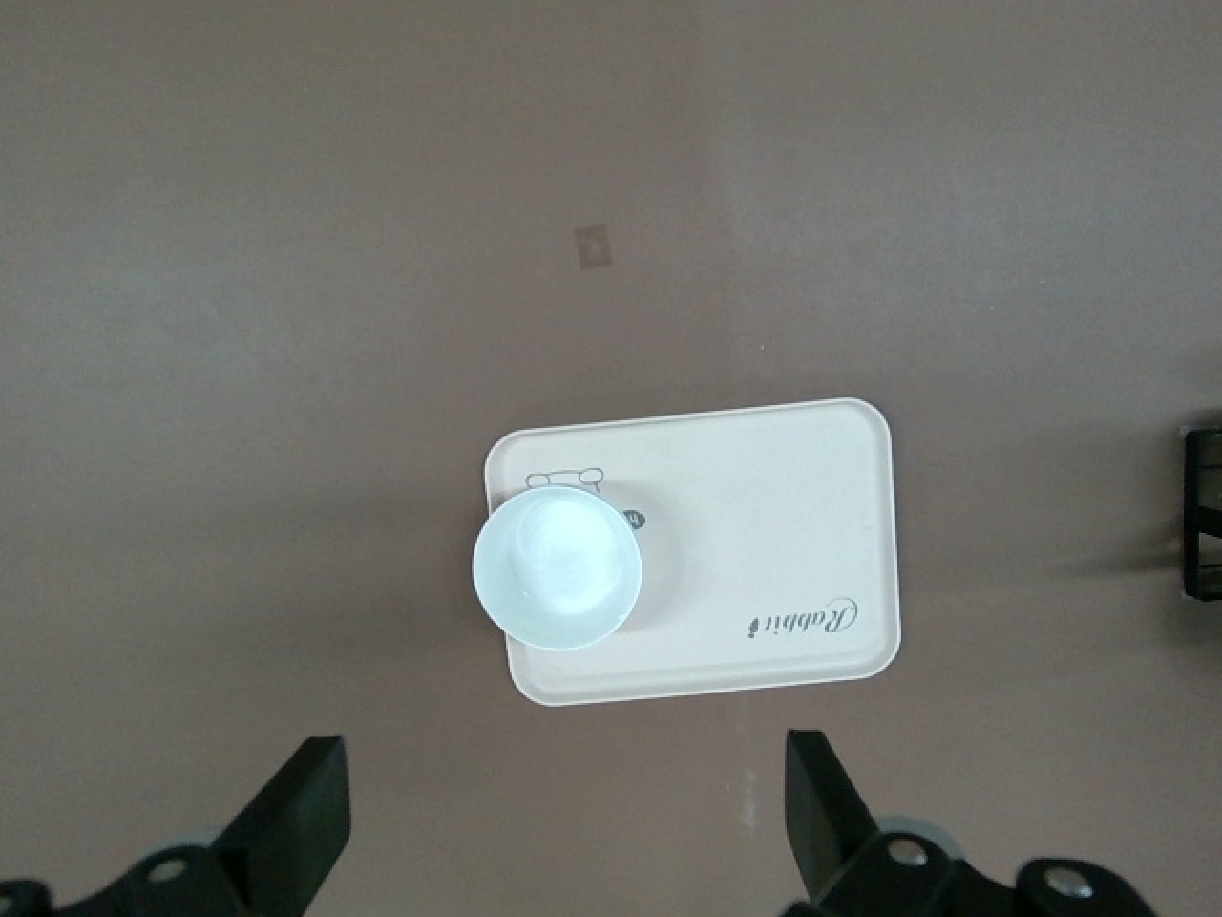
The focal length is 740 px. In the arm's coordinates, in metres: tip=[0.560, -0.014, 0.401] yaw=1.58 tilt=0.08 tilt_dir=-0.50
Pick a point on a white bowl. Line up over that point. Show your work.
White bowl: pixel (558, 553)
Where the gripper would land: (623, 465)
Error right in the image ≈ -0.050 m
Error up in the image ≈ -0.065 m
Image right, in the arm's axes = (cos(yaw), sin(yaw)) = (cos(1.58), sin(1.58)) = (-0.009, 1.000)
Image up, in the arm's axes = (-sin(yaw), cos(yaw)) = (-1.000, -0.009)
Move = error right × image right + error up × image up = -0.050 × (-0.009, 1.000) + (-0.065) × (-1.000, -0.009) = (0.065, -0.049) m
Goal = tip + move = (0.560, -0.014) + (0.065, -0.049) = (0.625, -0.063) m
Length of the move = √(0.065² + (-0.049)²) = 0.081 m
Lined up already (within 0.02 m)? 0.081 ≥ 0.02, so no
